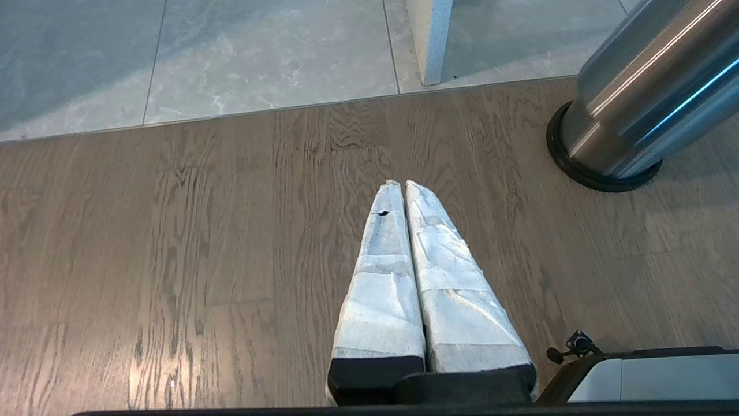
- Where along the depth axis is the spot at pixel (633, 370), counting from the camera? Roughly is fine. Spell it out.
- three hundred ninety-nine millimetres
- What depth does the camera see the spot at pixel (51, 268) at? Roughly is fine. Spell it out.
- seven hundred forty-five millimetres
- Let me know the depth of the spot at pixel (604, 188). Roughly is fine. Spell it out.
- seven hundred forty-seven millimetres
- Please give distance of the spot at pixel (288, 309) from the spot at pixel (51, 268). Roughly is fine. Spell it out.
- four hundred ninety-three millimetres
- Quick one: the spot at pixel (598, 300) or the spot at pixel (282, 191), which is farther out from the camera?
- the spot at pixel (282, 191)
